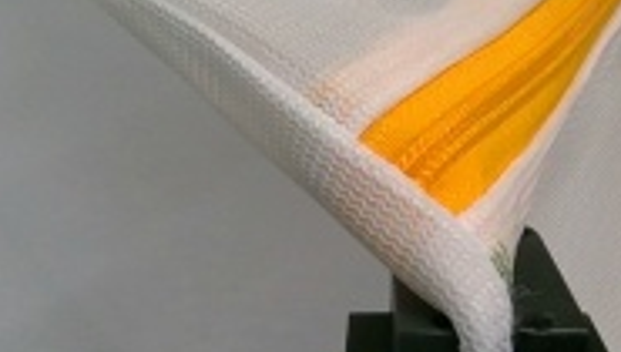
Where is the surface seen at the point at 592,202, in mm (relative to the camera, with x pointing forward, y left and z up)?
(201, -81, -7)

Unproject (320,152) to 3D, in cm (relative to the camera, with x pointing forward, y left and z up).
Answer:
(9.3, -0.2, 0.3)

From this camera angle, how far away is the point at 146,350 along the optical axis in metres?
0.15

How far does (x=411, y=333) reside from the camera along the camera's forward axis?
8.2cm

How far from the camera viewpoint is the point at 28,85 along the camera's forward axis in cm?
18.1

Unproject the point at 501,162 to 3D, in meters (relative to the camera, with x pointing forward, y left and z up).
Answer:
(0.115, -0.031, 0.002)

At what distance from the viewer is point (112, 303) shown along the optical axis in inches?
6.14

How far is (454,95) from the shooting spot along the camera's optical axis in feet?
0.39

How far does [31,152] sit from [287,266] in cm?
6.2

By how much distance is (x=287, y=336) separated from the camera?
6.32 inches

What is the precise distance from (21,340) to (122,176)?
0.04 metres

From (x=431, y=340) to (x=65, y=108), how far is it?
0.13 m

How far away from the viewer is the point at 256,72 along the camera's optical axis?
0.329ft

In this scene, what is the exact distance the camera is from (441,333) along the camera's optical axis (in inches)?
3.22

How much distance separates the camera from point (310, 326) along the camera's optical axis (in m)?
0.16
